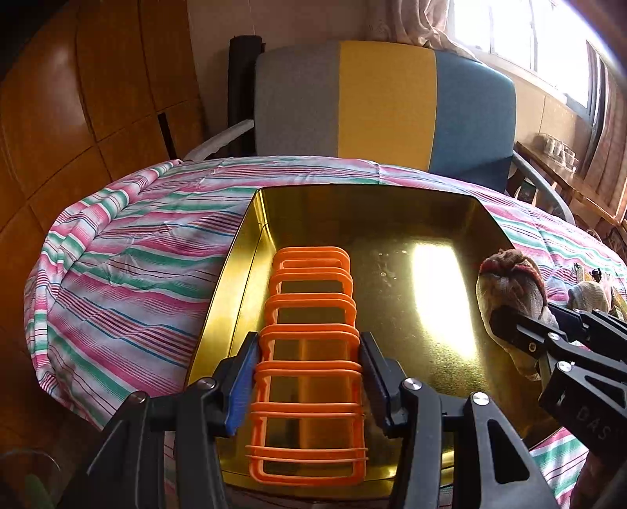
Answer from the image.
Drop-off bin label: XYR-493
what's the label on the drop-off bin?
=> The drop-off bin label is XYR-493.
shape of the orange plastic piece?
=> Long and ladder-like, with rounded ends
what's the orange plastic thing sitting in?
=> A shiny gold tray
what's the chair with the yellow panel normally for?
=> It's normally used for sitting on.
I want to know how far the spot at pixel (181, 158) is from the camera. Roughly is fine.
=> Looks like 108 centimeters.
